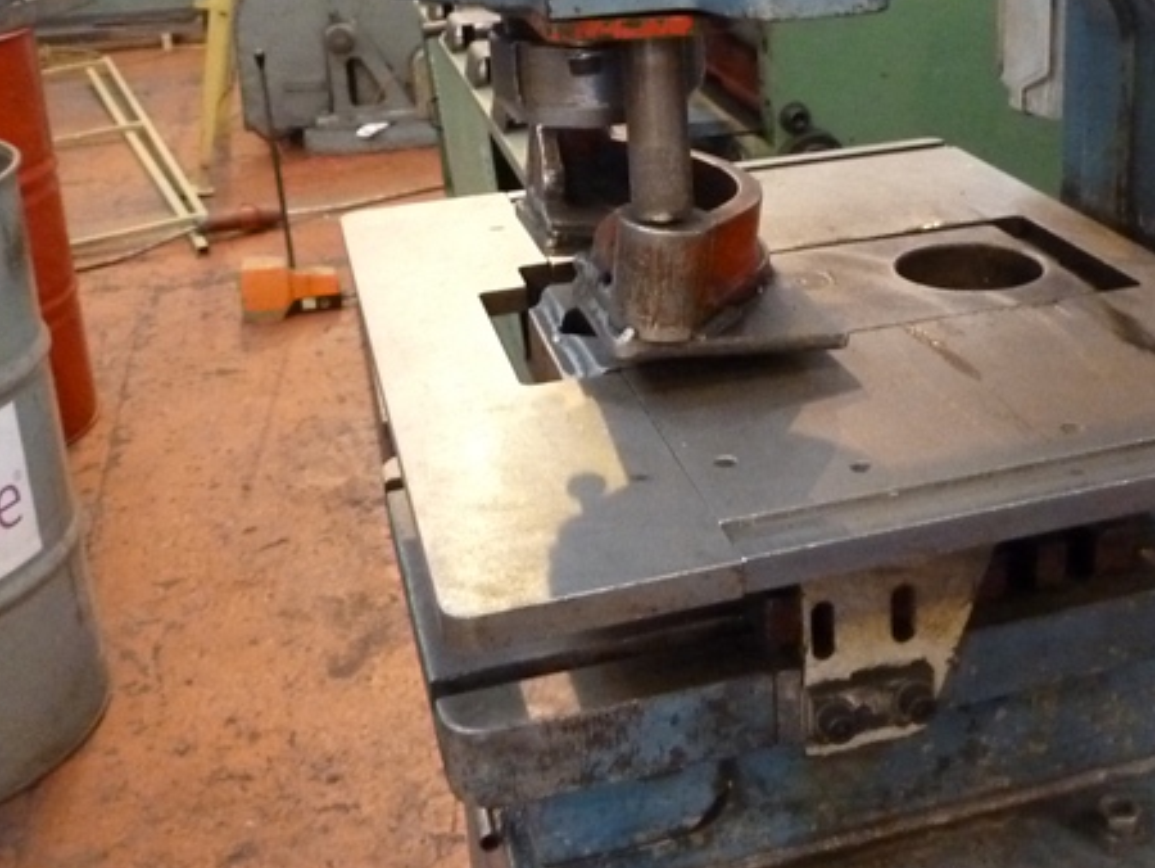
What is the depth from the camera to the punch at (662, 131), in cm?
107.3
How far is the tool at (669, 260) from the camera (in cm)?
116.9
